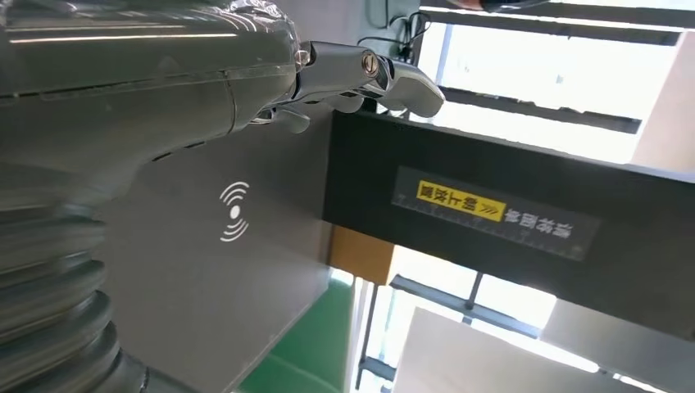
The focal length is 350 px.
distance from camera to pixel [654, 180] - 0.8 feet
pixel [113, 253] distance from lens - 0.6 feet
pixel [408, 285] distance to camera - 9.8 feet
distance from camera to pixel [474, 316] - 8.9 feet
